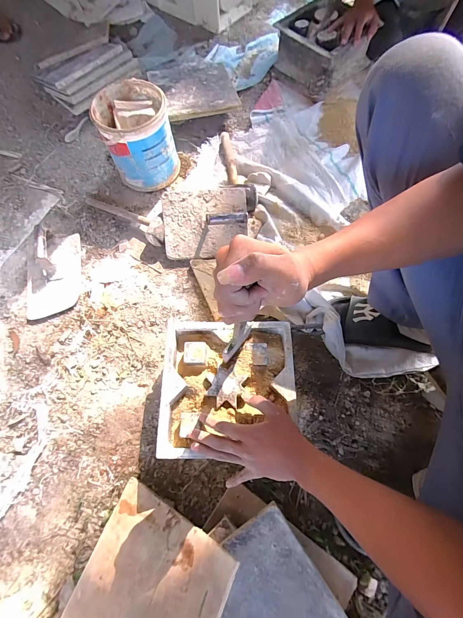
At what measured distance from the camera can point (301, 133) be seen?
901mm

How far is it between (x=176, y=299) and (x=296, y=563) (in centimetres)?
54.2

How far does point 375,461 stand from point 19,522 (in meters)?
0.688

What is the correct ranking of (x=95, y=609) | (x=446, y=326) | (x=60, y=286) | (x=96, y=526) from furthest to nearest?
1. (x=60, y=286)
2. (x=96, y=526)
3. (x=95, y=609)
4. (x=446, y=326)

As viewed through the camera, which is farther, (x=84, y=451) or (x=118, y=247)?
(x=118, y=247)

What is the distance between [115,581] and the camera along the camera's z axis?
47.3 cm

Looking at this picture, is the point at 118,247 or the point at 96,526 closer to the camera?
the point at 96,526

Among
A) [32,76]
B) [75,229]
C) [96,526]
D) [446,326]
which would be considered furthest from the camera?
[32,76]

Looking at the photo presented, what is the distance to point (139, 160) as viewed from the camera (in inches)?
28.89

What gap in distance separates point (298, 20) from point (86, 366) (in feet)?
3.972

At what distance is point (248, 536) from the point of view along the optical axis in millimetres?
474

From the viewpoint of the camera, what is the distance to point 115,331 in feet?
2.245

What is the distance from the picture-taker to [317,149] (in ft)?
2.878

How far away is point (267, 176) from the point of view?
809mm

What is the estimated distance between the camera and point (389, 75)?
33.5cm

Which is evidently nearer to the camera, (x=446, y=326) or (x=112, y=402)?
(x=446, y=326)

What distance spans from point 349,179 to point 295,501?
2.624 feet

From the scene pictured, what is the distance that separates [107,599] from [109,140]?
88.6 cm

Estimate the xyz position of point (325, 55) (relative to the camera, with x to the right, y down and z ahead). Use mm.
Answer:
(278, -752, 868)

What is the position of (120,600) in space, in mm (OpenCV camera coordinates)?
(-174, 454, 456)

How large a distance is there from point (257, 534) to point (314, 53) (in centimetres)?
122.9

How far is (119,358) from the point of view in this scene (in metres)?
0.660

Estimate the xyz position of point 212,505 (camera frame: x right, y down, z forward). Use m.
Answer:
(-0.036, 0.368, 0.549)
